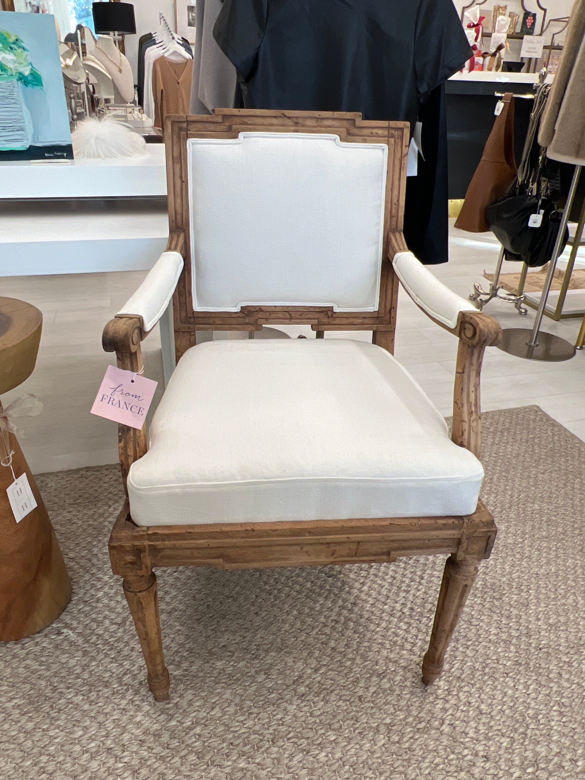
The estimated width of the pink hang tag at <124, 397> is 0.1 metres.
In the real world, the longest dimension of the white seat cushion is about 0.5 metres.
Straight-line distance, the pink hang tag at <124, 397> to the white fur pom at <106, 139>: 0.8 metres.
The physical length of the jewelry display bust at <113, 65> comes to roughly 0.3 metres.
